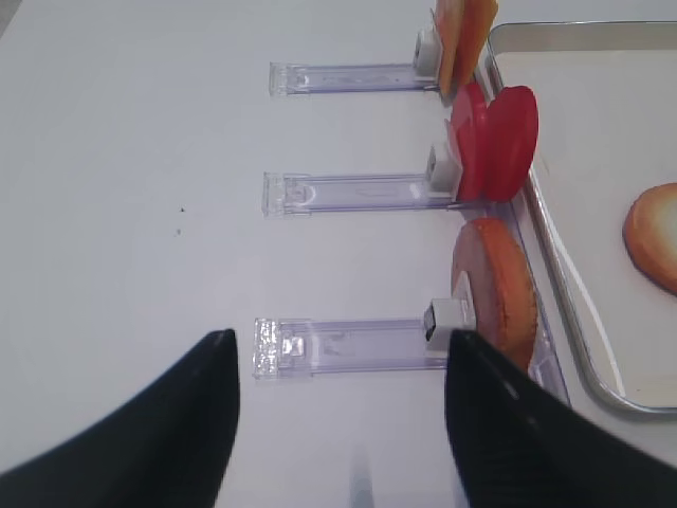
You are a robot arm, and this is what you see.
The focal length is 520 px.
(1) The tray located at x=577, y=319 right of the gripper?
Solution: Yes
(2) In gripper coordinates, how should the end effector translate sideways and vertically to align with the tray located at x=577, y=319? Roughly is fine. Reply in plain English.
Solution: The in-plane displacement from the gripper axis to the tray located at x=577, y=319 amounts to 6 in to the right and 4 in down.
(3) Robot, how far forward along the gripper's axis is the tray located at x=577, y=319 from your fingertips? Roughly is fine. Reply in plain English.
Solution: Counting only the direction the gripper points, the tray located at x=577, y=319 is ahead of the jaw tips by 7 in.
